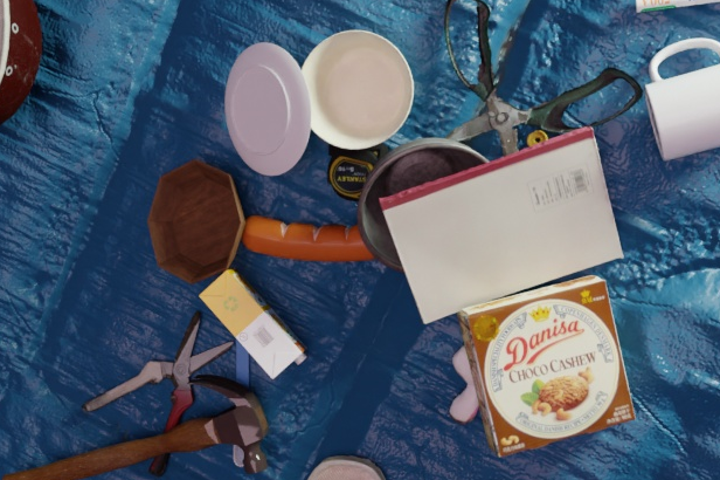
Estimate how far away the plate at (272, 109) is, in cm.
109.0
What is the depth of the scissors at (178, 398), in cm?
119.5
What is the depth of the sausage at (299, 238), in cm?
111.7
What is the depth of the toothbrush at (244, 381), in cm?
117.2
